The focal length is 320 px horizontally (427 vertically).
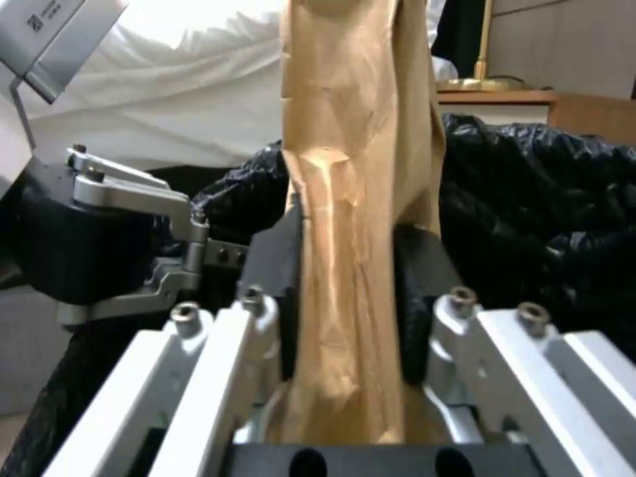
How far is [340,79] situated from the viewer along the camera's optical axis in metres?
0.118

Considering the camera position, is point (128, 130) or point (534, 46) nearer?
point (128, 130)

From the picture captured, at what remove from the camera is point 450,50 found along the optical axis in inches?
38.59

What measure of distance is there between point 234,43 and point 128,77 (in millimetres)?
173

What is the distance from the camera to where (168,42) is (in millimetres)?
488

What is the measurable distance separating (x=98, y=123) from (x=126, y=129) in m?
0.037

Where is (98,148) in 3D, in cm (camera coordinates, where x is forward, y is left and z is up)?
(49.4, 34.0, 10.3)

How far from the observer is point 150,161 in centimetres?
54.1

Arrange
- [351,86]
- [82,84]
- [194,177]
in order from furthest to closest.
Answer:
[194,177] > [82,84] > [351,86]

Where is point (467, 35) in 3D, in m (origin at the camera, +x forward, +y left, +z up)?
(0.947, -0.438, 0.449)

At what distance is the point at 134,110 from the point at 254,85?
0.207 m

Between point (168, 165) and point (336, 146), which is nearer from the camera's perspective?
point (336, 146)

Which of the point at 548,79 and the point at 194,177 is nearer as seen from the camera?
the point at 194,177

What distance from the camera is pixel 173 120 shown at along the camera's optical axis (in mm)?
536

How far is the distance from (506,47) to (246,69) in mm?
735

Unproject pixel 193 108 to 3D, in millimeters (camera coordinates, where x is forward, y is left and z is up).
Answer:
(550, 214, 166)

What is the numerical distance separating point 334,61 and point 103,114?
0.502 metres

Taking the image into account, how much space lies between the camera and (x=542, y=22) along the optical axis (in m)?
0.807

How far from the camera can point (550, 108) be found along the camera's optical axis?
51.6 cm

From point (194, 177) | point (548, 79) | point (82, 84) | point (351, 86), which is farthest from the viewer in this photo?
point (548, 79)

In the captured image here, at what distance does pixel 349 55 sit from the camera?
0.116m

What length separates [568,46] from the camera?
76.8 centimetres

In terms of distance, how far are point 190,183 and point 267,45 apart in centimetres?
23.6
